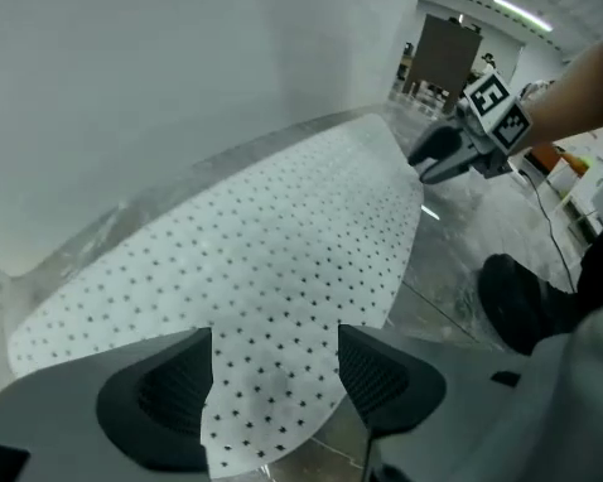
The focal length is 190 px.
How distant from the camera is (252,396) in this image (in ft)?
0.367

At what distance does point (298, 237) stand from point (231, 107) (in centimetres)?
23.8

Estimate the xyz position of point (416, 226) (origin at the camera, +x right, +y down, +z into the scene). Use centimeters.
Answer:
(16.6, -2.0, 25.7)

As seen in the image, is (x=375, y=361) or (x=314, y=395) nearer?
(x=375, y=361)

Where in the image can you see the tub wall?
[128,61]

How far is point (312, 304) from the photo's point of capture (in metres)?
0.162

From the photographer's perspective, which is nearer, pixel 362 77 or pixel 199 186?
pixel 199 186

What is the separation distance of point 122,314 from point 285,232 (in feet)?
0.555

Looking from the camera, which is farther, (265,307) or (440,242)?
(440,242)

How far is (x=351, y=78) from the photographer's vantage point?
458 mm

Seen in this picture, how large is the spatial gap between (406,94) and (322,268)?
6.918 ft

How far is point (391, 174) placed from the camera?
1.044 ft

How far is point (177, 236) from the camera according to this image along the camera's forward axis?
0.162 metres

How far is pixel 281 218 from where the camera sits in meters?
0.204

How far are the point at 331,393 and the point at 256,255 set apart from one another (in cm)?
13.1

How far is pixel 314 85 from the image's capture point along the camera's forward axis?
365mm

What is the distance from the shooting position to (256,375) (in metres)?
0.121

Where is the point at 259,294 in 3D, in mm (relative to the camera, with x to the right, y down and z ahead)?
(-35, 45, 155)
